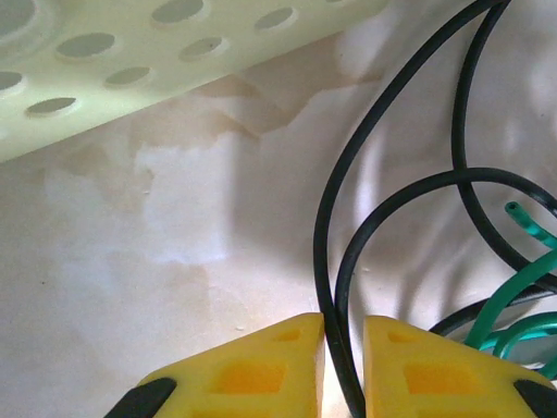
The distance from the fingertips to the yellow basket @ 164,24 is 70 mm.
